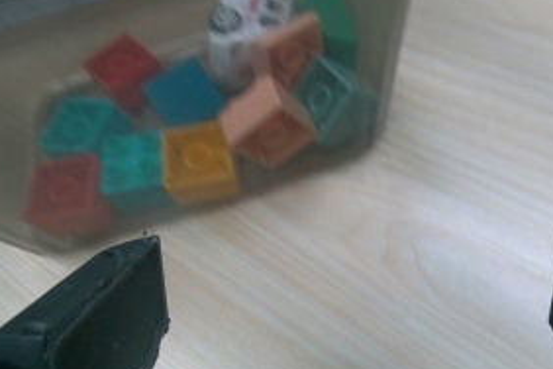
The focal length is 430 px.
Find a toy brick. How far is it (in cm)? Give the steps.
Pixel: (191, 159)
Opposite edges: (163, 171), (235, 156)
Apparent size = √((235 - 163)² + (171 - 156)²) = 74 px
Real size ≈ 3.0 cm
Depth = focal length × real size / apparent size = 430 × 3.0 / 74 = 17.4 cm
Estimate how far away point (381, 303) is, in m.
0.187
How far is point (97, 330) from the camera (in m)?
0.066
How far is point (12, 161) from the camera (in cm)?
14.1
